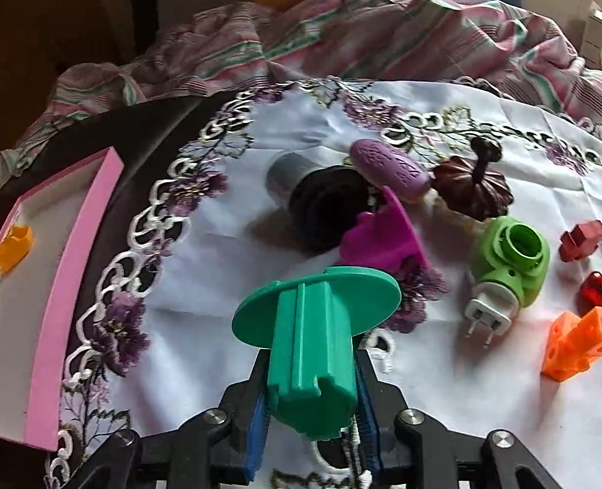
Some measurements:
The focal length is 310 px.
Prompt: What depth would a depth sensor at the camera report for the spot at column 288, row 31, in centimetres? Reply in plain English.
Response: About 54.5 centimetres.

Prompt: What is the distance between the camera and the spot at column 324, row 237, in centimetres? Reply in plain English.
Response: It's roughly 20.2 centimetres from the lens.

Prompt: Could you tell me how far apart the spot at column 472, row 215 and the spot at column 184, row 254 really are, in centimetres? Reply in plain English.
Response: Estimated: 21.0 centimetres.

Prompt: Is distance camera to the spot at column 261, row 273 smaller than 50 centimetres?
Response: yes

Prompt: Give an estimate of the distance between the spot at column 261, row 273 and the spot at column 380, row 151. Measure in centimetres. Reply in plain English.
Response: Around 13.2 centimetres, point to point.

Prompt: distance from camera to the spot at column 380, row 151, in centimetres? Reply in plain English.
Response: Roughly 23.2 centimetres.

